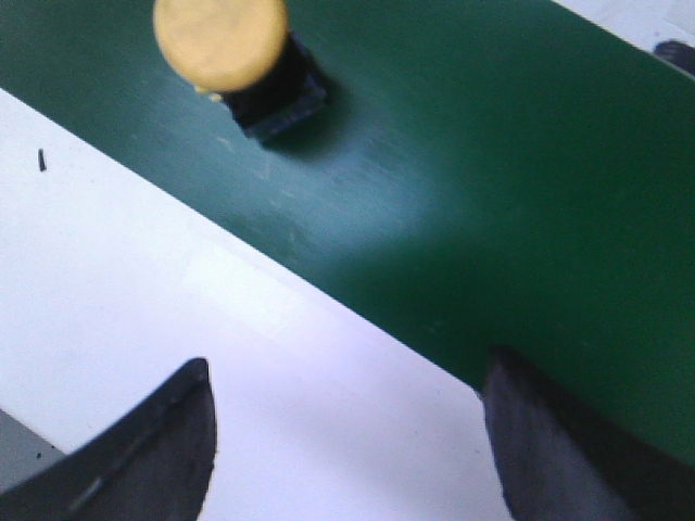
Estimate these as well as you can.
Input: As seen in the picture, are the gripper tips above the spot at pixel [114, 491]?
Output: Yes.
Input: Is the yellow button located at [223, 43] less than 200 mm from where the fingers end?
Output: Yes.
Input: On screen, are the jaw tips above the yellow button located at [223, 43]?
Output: No.
